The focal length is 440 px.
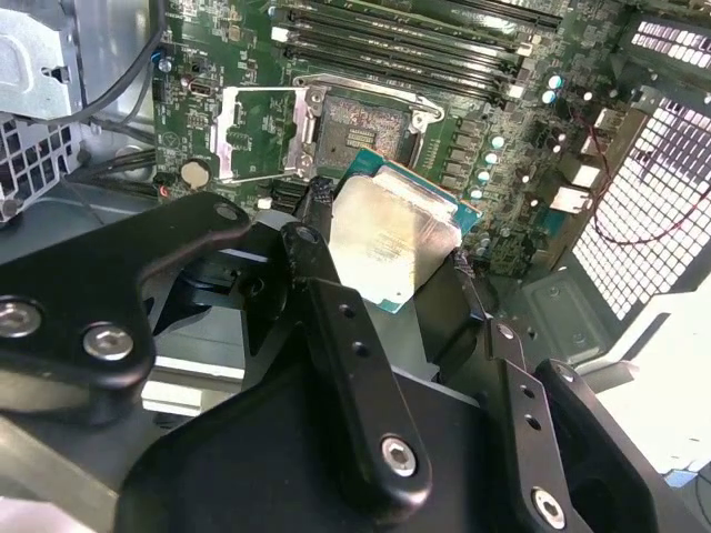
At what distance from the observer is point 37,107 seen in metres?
0.219

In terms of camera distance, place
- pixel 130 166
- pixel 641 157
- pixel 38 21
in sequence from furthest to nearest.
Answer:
pixel 130 166, pixel 641 157, pixel 38 21

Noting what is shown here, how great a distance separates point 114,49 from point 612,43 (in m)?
0.321

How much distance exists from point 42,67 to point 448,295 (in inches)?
8.59

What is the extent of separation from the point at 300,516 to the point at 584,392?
0.080 meters

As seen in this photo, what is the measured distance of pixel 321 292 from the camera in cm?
8.7

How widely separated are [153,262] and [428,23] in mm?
234

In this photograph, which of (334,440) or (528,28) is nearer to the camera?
(334,440)

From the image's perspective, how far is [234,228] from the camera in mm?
99

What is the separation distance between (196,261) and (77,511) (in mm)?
53

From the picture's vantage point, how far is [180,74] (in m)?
0.286

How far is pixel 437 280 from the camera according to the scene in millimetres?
148

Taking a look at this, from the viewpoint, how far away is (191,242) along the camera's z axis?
8.8 cm

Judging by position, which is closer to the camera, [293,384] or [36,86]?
[293,384]

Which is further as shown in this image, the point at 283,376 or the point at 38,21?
the point at 38,21

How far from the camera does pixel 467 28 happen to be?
0.265 metres

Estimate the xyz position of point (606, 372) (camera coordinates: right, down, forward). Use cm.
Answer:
(14.1, 6.1, 24.5)

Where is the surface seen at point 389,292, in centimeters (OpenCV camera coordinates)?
(1.3, 1.0, 15.8)

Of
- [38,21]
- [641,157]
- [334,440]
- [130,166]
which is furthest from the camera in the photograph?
[130,166]

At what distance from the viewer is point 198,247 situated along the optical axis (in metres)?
0.089

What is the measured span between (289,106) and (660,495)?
0.281 meters

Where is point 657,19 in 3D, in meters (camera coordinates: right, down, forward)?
(0.163, -0.132, 0.235)

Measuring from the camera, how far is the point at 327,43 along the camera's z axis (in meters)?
0.272
